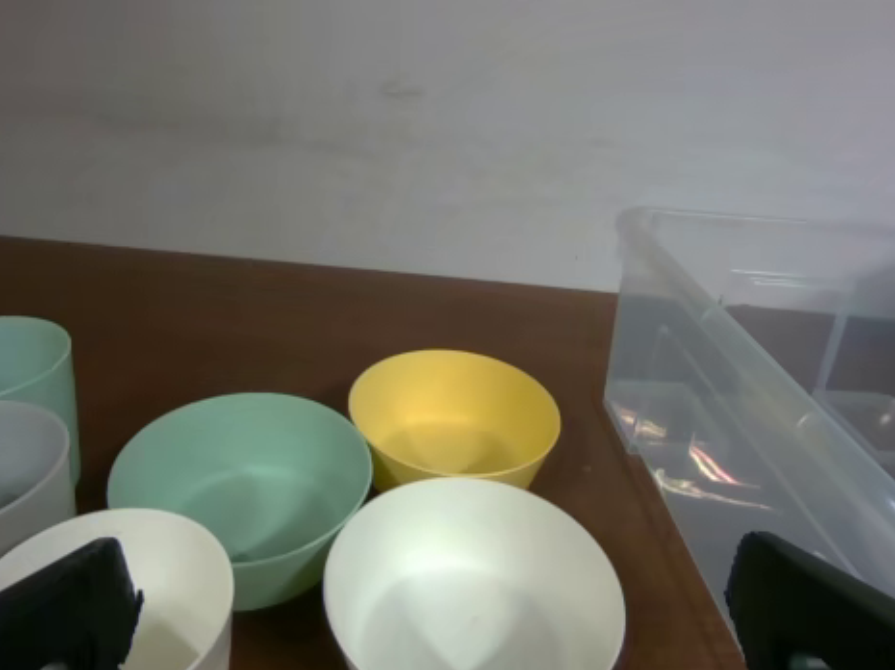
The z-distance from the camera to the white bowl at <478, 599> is 288 mm.
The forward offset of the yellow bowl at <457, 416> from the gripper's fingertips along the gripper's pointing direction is 277 mm.
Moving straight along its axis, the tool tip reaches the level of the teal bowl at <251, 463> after 213 mm.
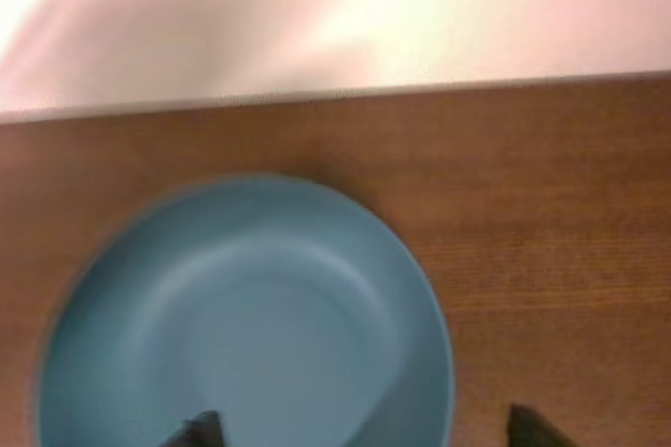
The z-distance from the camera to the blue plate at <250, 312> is 285 mm.
